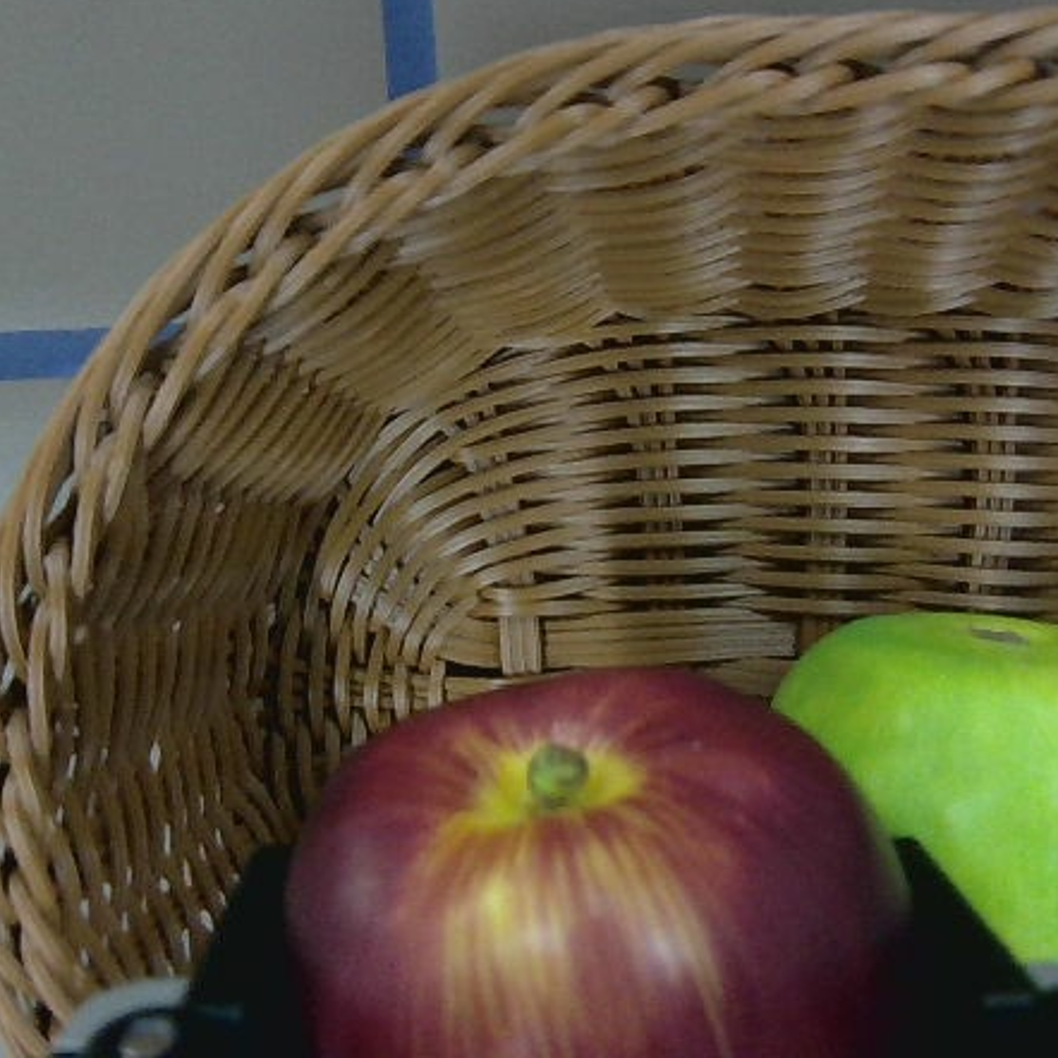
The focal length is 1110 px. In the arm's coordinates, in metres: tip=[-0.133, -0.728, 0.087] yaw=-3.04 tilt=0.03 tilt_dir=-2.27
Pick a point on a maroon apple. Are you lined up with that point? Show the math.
Maroon apple: at (602, 865)
Spot straight below the gripper: (579, 884)
Offset right in the image ≈ 0.001 m
Offset up in the image ≈ 0.014 m
Image right, in the arm's axes = (cos(yaw), sin(yaw)) = (cos(-3.04), sin(-3.04)) = (-0.995, -0.101)
Image up, in the arm's axes = (-sin(yaw), cos(yaw)) = (0.101, -0.995)
Move = offset right * image right + offset up * image up = 0.001 * (-0.995, -0.101) + 0.014 * (0.101, -0.995) = (0.000, -0.014) m
New position = tip + move = (-0.133, -0.728) + (0.000, -0.014) = (-0.133, -0.742) m
Distance to move = sqrt(0.000^2 + (-0.014)^2) = 0.014 m
Lined up (within 0.02 m)? 0.014 < 0.02, so yes
